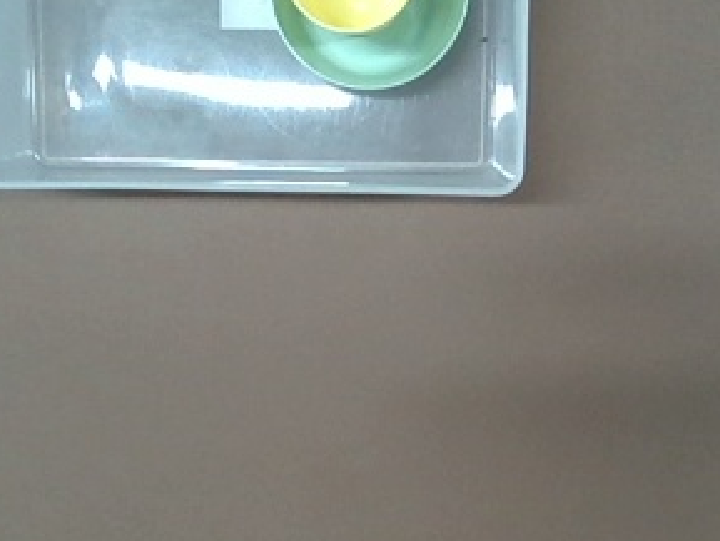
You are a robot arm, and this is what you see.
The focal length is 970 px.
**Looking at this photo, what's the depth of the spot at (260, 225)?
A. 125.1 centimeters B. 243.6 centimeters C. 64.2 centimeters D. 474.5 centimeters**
C

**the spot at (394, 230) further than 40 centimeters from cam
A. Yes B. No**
A

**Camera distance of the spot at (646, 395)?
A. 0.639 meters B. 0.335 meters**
A

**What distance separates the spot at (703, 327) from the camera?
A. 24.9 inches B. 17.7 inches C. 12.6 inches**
A

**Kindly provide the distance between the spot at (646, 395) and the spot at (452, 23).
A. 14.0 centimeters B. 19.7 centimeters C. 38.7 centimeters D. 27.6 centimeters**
D

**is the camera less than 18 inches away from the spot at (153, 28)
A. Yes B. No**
B

